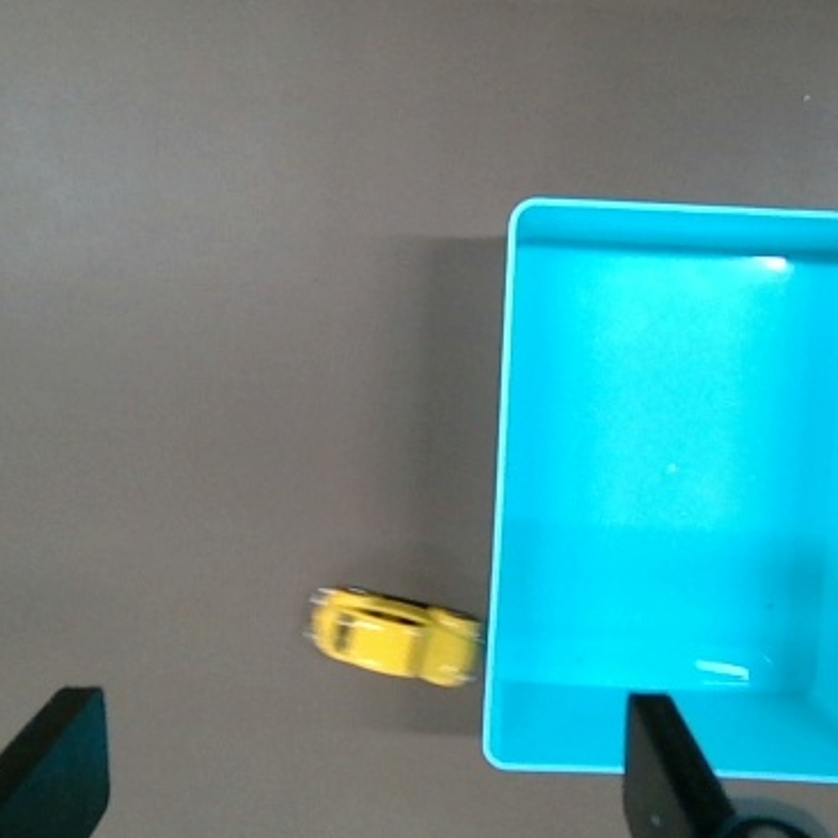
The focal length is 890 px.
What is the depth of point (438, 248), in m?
0.58
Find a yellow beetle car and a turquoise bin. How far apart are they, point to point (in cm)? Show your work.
Yellow beetle car: pixel (394, 637), depth ≈ 56.6 cm
Turquoise bin: pixel (720, 385), depth ≈ 58.3 cm
Difference across the image ≈ 26.7 cm
Depth difference = 58.3 − 56.6 = 1.7 cm
Distance = √(difference across the image² + depth difference²) = √(26.7² + 1.7²) = 26.8 cm
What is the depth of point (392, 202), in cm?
57.7
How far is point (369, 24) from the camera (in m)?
0.57
